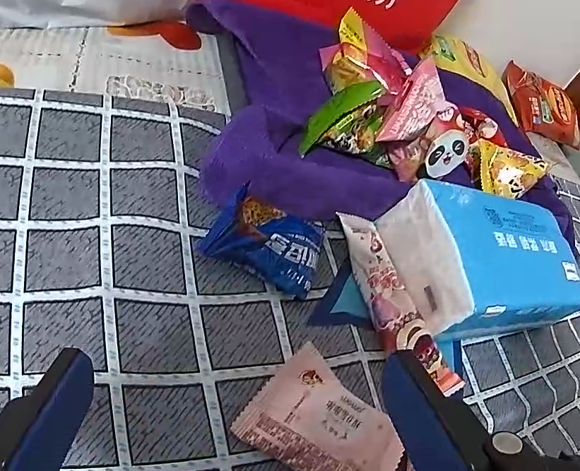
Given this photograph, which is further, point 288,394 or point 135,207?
point 135,207

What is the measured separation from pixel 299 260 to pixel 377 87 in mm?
128

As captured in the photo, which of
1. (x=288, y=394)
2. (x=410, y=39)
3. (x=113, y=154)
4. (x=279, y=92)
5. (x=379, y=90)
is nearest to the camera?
(x=288, y=394)

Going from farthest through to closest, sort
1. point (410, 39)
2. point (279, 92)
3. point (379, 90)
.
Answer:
point (410, 39) → point (279, 92) → point (379, 90)

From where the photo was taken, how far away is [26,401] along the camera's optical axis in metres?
0.075

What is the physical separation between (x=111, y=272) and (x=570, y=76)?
838mm

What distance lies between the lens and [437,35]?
47.7 centimetres

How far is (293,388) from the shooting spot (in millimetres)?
183

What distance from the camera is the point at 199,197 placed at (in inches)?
9.30

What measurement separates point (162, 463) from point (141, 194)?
134 mm

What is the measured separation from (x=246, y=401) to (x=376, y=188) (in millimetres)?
145

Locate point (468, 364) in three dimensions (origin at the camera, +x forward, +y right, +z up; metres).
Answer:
(0.256, 0.117, -0.082)

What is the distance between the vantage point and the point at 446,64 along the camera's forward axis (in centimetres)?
46.0

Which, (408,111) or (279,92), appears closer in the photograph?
(408,111)

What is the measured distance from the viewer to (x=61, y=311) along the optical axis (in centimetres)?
16.7

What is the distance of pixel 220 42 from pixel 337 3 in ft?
0.389

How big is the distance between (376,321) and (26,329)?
17.6cm

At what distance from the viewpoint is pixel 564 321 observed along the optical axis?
1.094ft

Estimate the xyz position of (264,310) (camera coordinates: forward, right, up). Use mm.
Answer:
(215, -12, -37)

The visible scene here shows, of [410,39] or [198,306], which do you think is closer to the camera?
[198,306]

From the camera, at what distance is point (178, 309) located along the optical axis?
0.195 meters

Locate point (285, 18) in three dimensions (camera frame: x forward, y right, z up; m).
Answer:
(0.360, 0.000, 0.197)

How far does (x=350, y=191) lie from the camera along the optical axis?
253 mm
